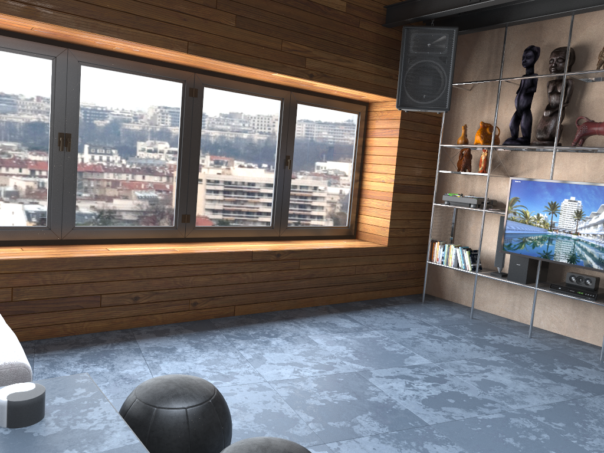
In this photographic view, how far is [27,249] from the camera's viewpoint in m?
3.52

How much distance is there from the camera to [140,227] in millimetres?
4123

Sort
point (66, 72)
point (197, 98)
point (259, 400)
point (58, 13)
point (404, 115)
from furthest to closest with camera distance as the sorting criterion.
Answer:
1. point (404, 115)
2. point (197, 98)
3. point (66, 72)
4. point (58, 13)
5. point (259, 400)

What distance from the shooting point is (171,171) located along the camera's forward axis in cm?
423

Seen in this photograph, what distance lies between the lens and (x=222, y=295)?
4.12 m

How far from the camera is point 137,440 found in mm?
1470

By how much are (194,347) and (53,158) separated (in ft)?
5.43

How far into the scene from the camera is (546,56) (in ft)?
15.0

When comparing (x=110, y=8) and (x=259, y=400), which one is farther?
(x=110, y=8)

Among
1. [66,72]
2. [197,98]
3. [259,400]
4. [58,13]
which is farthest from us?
[197,98]

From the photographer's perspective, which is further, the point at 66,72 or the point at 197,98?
the point at 197,98

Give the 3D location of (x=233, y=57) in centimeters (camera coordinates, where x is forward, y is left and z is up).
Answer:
(390, 51, 125)

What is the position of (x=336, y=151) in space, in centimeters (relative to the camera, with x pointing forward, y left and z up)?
(525, -35, 74)

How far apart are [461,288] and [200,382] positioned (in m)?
3.97

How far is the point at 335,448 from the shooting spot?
233 centimetres

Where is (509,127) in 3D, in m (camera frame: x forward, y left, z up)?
(4.59, -1.83, 0.86)

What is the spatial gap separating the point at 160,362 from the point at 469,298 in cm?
326

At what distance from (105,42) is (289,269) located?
7.34 ft

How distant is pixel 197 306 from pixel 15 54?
213 centimetres

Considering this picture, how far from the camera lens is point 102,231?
12.9 ft

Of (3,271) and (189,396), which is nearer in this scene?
(189,396)

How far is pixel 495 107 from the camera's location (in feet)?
16.3

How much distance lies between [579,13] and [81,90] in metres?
3.75
